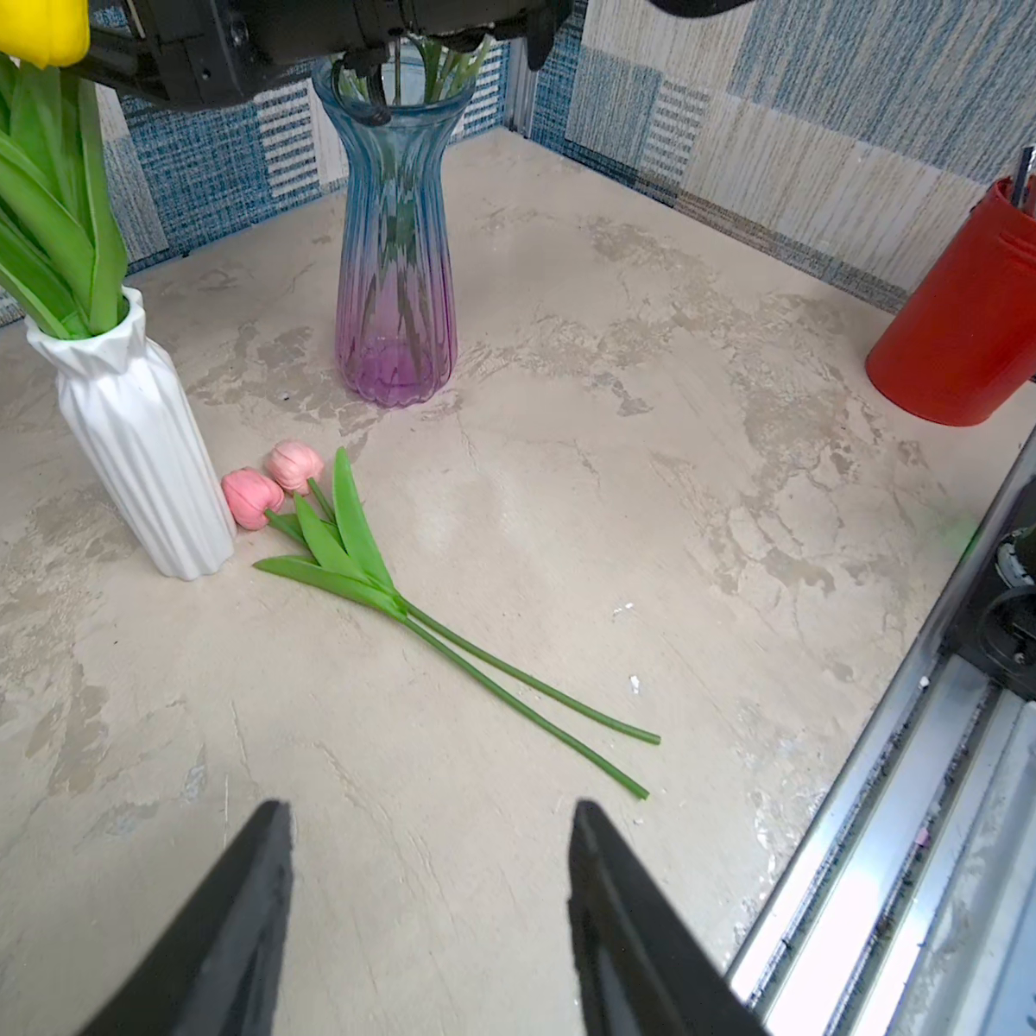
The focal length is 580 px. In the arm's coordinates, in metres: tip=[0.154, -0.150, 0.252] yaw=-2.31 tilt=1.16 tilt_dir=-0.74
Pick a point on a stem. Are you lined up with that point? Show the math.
Stem: pixel (419, 631)
Where the gripper would land if lowered vertically: (429, 952)
Offset right in the image ~ -0.009 m
Offset up in the image ~ 0.155 m
Image right, in the arm's axes = (cos(yaw), sin(yaw)) = (cos(-2.31), sin(-2.31)) = (-0.674, -0.739)
Image up, in the arm's axes = (-sin(yaw), cos(yaw)) = (0.739, -0.674)
Move = offset right * image right + offset up * image up = -0.009 * (-0.674, -0.739) + 0.155 * (0.739, -0.674) = (0.121, -0.098) m
Goal = tip + move = (0.154, -0.150) + (0.121, -0.098) = (0.275, -0.248) m
Length of the move = sqrt(0.121**2 + (-0.098)**2) = 0.156 m
Lined up (within 0.02 m)? 0.156 >= 0.02, so no
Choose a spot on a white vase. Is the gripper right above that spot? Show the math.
White vase: pixel (125, 407)
Where the gripper would land if lowered vertically: (429, 952)
Offset right in the image ~ -0.152 m
Offset up in the image ~ 0.193 m
Image right, in the arm's axes = (cos(yaw), sin(yaw)) = (cos(-2.31), sin(-2.31)) = (-0.674, -0.739)
Image up, in the arm's axes = (-sin(yaw), cos(yaw)) = (0.739, -0.674)
Move = offset right * image right + offset up * image up = -0.152 * (-0.674, -0.739) + 0.193 * (0.739, -0.674) = (0.245, -0.018) m
Goal = tip + move = (0.154, -0.150) + (0.245, -0.018) = (0.399, -0.168) m
Length of the move = sqrt(0.245**2 + (-0.018)**2) = 0.246 m
Lined up (within 0.02 m)? 0.246 >= 0.02, so no
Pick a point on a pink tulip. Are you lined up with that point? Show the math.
Pink tulip: pixel (251, 490)
Where the gripper would land if lowered vertically: (429, 952)
Offset right in the image ~ -0.126 m
Offset up in the image ~ 0.240 m
Image right, in the arm's axes = (cos(yaw), sin(yaw)) = (cos(-2.31), sin(-2.31)) = (-0.674, -0.739)
Image up, in the arm's axes = (-sin(yaw), cos(yaw)) = (0.739, -0.674)
Move = offset right * image right + offset up * image up = -0.126 * (-0.674, -0.739) + 0.240 * (0.739, -0.674) = (0.262, -0.069) m
Goal = tip + move = (0.154, -0.150) + (0.262, -0.069) = (0.416, -0.219) m
Length of the move = sqrt(0.262**2 + (-0.069)**2) = 0.271 m
Lined up (within 0.02 m)? 0.271 >= 0.02, so no
